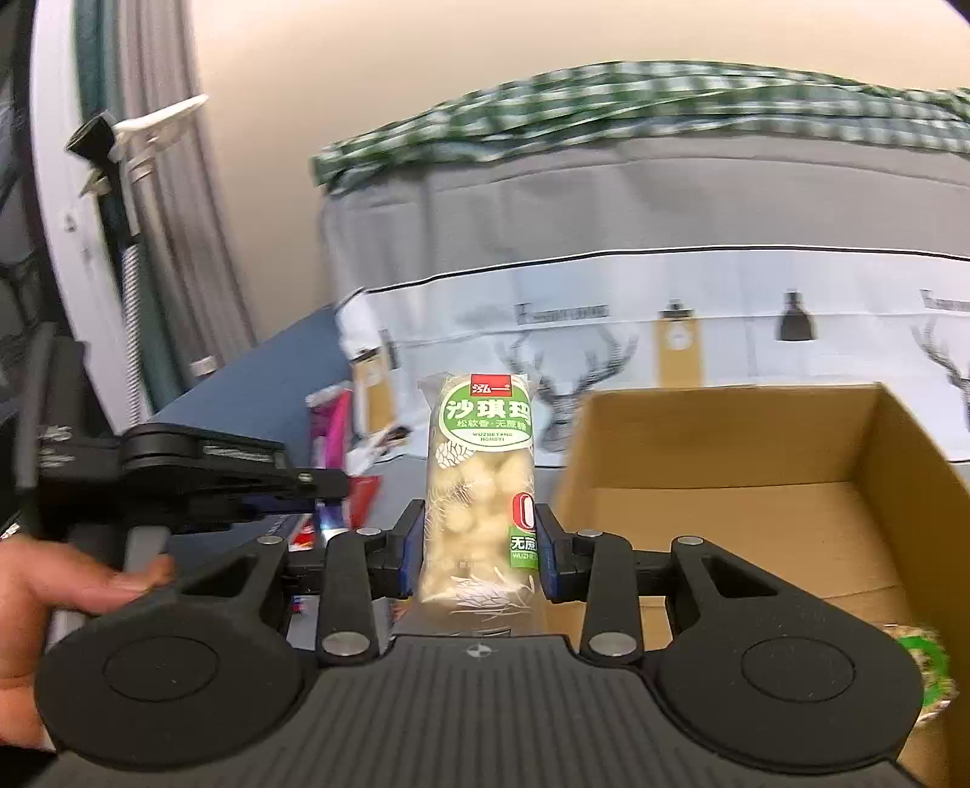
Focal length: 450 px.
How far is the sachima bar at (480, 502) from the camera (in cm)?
13.0
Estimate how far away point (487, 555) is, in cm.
11.8
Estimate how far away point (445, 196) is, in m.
0.601
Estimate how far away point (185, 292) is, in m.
0.795
